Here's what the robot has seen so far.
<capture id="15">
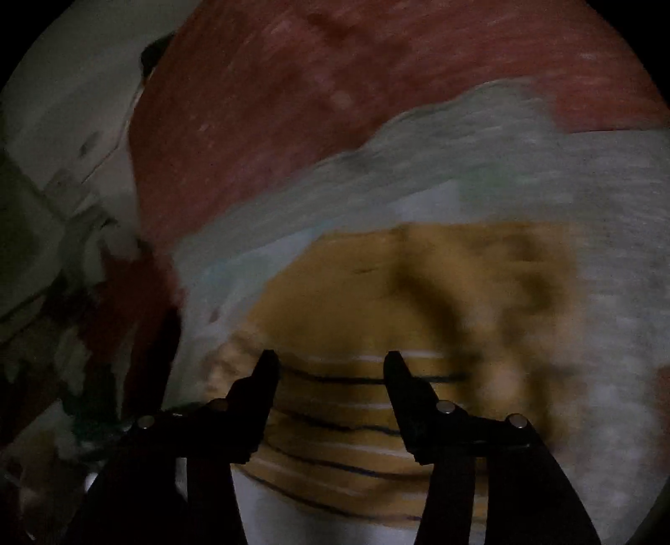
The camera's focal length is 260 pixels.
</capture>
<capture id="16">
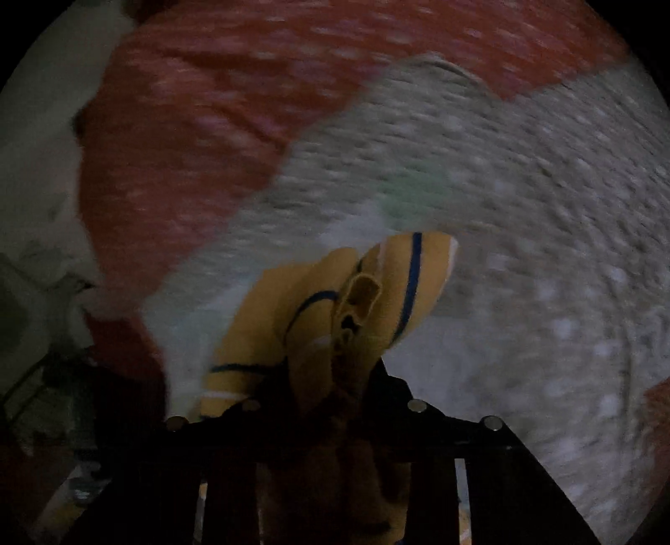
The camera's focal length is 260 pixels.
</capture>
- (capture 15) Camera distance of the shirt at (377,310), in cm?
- 23.7 centimetres
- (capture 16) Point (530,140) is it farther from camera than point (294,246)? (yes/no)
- no
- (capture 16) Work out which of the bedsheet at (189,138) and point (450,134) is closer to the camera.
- point (450,134)
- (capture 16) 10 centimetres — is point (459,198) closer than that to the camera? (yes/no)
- no
